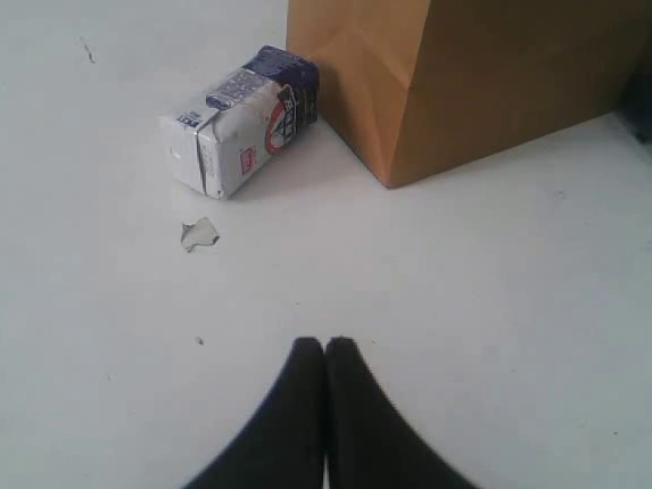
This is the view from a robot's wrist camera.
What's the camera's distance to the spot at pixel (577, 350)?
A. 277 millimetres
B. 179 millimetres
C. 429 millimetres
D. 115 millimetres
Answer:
A
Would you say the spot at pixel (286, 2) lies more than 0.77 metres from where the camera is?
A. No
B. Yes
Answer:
A
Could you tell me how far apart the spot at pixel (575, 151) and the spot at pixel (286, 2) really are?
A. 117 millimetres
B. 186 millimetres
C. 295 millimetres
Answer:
C
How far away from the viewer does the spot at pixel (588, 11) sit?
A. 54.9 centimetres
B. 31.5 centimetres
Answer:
B
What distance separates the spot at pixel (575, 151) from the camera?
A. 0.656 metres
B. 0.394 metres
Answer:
B
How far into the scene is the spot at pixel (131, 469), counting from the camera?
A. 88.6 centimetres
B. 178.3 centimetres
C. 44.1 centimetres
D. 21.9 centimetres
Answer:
D
